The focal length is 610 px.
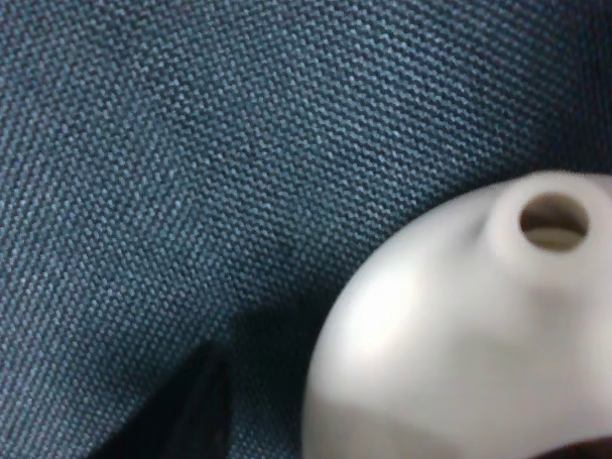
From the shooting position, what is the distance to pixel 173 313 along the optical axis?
5.18 inches

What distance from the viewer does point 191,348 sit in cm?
13.5

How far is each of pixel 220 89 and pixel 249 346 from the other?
55mm

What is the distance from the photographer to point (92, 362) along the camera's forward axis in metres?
0.135

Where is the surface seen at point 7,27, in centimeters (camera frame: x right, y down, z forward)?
(-5.3, -3.6, 11.1)

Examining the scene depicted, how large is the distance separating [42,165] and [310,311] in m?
0.061

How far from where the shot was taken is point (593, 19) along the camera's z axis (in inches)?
4.44

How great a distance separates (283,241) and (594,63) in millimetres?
68

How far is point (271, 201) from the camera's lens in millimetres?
124

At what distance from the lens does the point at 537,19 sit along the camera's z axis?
11.3cm

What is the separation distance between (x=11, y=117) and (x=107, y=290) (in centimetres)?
3.9

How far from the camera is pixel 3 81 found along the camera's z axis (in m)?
0.114

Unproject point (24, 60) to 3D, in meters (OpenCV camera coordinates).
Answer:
(-0.051, -0.031, 0.113)

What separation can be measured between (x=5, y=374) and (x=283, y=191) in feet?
0.244

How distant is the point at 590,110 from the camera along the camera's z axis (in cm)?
11.9

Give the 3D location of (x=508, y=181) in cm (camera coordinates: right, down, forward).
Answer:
(4.0, -1.0, 12.2)

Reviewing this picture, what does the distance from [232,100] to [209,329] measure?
50 mm

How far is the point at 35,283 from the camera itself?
0.128 metres
